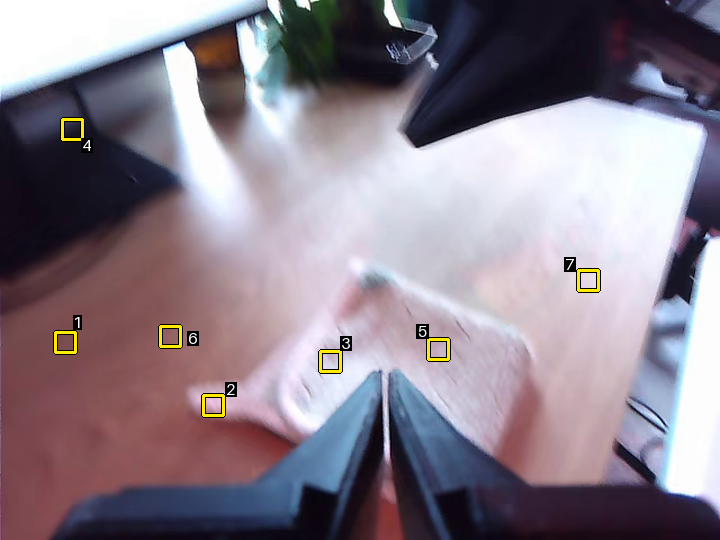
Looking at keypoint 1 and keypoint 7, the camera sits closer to keypoint 1.
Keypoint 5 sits 36.7 centimetres from the camera.
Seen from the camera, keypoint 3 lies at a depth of 35.5 centimetres.
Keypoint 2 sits 32.8 centimetres from the camera.
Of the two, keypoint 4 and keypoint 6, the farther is keypoint 4.
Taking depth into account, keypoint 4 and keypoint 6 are 33.8 centimetres apart.
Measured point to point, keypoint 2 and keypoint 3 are 8.1 centimetres apart.
